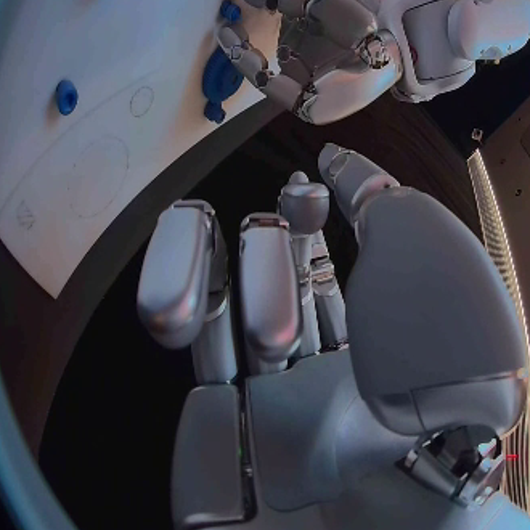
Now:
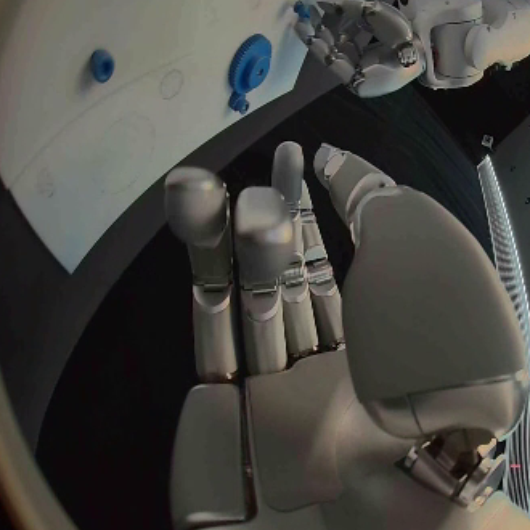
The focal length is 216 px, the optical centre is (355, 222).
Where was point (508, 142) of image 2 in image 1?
[497, 135]
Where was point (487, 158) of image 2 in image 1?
[477, 152]
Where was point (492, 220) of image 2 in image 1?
[482, 212]
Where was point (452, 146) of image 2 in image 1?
[441, 141]
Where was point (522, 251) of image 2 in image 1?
[513, 244]
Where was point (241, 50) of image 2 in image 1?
[213, 59]
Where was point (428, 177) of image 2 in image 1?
[417, 173]
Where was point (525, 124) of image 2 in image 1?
[514, 117]
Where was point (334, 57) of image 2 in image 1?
moved
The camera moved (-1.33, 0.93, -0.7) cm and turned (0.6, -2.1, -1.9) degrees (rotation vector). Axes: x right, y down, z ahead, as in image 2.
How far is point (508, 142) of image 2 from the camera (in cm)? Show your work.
In image 1: (497, 135)
Lens distortion: too large to triangulate
Depth by eye ≈ 227.9 cm
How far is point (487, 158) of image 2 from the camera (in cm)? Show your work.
In image 1: (477, 152)
Lens distortion: too large to triangulate
Depth by eye ≈ 255.4 cm
